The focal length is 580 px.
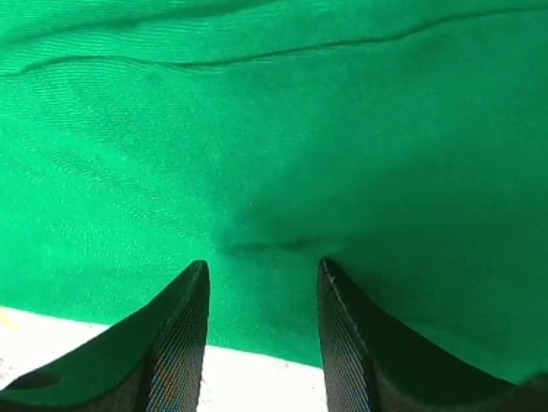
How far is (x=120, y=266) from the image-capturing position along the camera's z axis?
0.192 meters

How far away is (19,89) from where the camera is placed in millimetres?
153

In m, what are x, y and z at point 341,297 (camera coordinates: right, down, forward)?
(0.013, 0.018, 0.115)

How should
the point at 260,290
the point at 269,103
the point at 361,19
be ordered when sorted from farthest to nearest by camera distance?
the point at 260,290
the point at 269,103
the point at 361,19

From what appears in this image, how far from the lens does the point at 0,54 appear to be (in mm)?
146

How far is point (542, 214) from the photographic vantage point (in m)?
0.109

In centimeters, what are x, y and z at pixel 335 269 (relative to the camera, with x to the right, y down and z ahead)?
(1.4, 1.5, 13.5)

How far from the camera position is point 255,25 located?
0.359 feet

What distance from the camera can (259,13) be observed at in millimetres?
108

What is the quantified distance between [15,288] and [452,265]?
19.1 centimetres

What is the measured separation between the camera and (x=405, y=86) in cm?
10.5

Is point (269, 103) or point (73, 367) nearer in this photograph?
point (73, 367)

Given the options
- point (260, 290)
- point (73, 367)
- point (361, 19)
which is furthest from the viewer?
point (260, 290)

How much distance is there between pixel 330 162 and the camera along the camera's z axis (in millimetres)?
124

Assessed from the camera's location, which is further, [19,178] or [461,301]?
[19,178]

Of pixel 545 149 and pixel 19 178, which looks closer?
pixel 545 149

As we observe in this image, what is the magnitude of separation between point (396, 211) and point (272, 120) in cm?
3.3

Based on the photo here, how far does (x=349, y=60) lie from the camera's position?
106 millimetres

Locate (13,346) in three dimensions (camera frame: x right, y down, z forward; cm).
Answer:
(-14.0, 7.6, 30.7)

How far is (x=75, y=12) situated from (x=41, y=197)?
7.7cm

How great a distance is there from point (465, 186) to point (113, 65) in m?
0.083

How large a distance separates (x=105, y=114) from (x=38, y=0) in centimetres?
3.0

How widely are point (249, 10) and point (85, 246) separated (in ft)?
0.379
